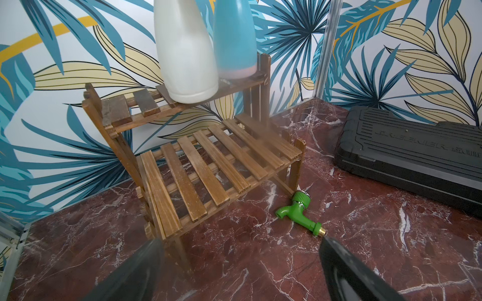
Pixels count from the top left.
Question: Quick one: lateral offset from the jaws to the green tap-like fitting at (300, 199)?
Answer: Just about 14.1 centimetres right.

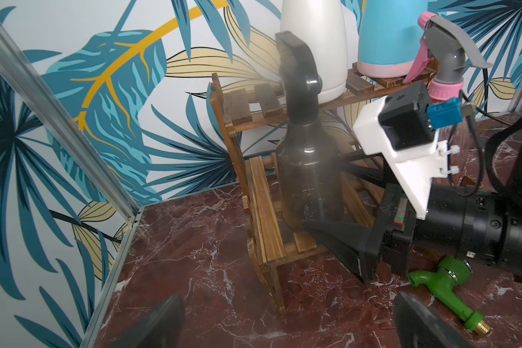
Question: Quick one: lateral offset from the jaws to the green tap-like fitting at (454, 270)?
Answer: Just about 25.5 centimetres right.

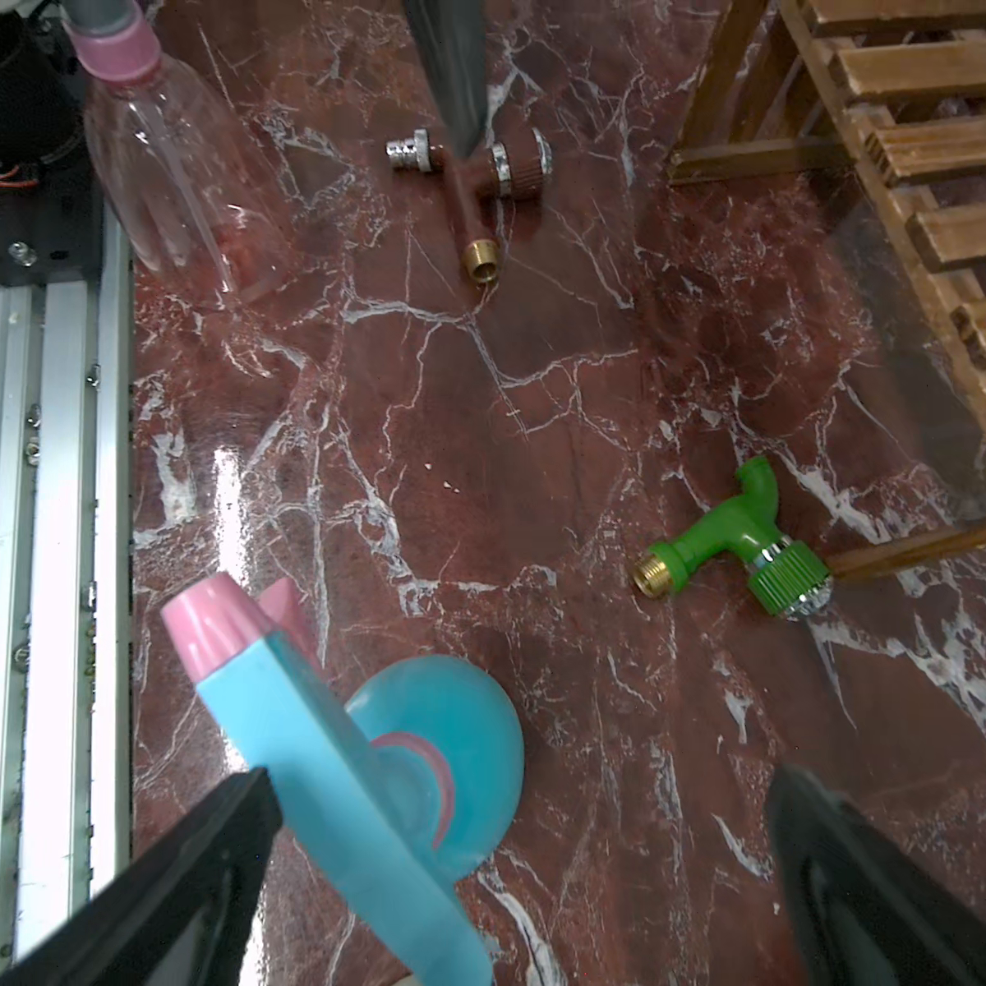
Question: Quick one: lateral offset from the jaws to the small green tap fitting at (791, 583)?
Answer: Just about 14.1 centimetres right.

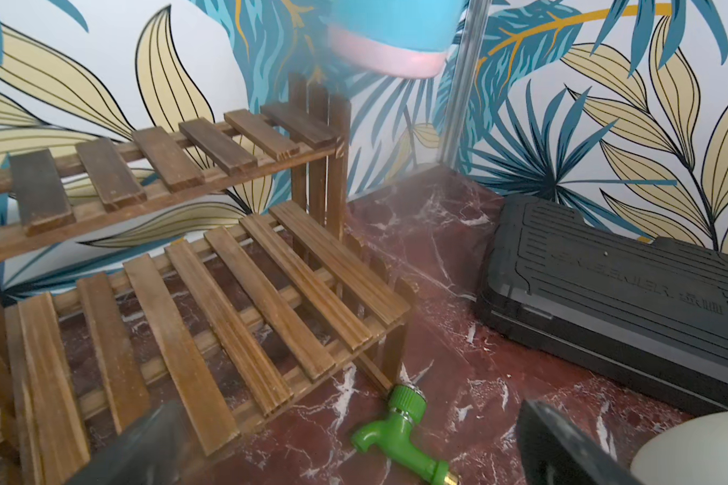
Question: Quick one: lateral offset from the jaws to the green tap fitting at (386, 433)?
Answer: Just about 4.0 centimetres right.

